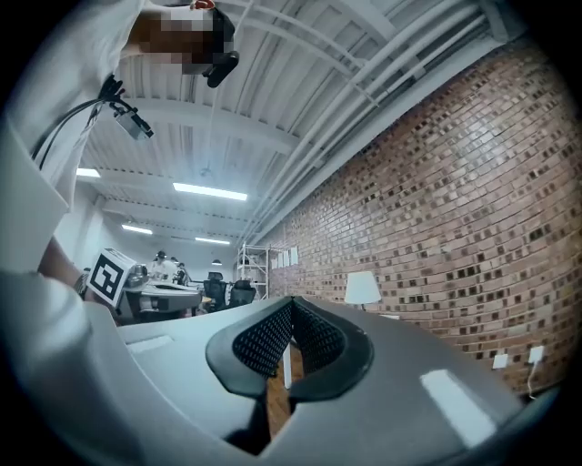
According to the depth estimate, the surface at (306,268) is 193 cm from the camera.
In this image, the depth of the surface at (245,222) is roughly 452 cm.
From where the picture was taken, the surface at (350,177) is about 144 cm away.
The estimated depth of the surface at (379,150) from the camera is 112 cm.
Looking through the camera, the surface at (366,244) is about 117 cm away.
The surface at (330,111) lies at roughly 109 cm from the camera.
